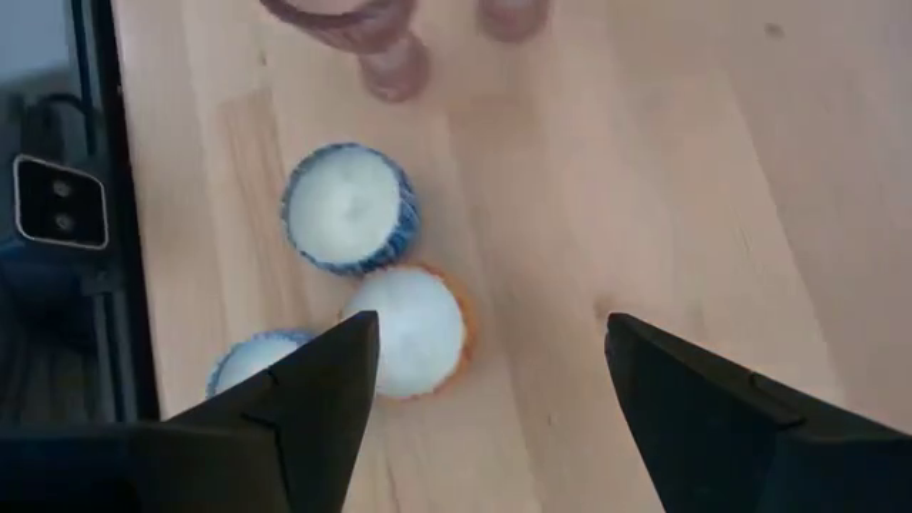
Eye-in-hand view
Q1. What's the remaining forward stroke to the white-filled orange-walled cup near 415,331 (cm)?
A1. approximately 7.9cm

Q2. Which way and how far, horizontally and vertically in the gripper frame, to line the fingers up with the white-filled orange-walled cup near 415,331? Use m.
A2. 0.028m left and 0.044m down

